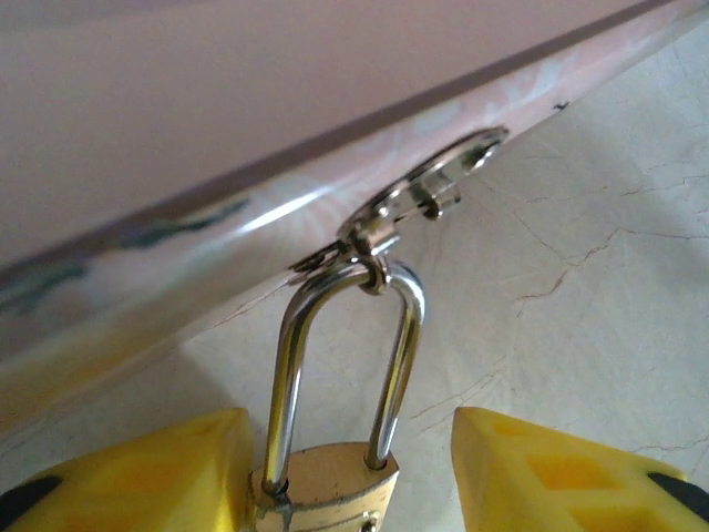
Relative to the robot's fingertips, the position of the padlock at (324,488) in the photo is lower.
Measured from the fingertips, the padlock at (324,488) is 0.6 in away.
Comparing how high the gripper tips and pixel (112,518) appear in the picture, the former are higher.
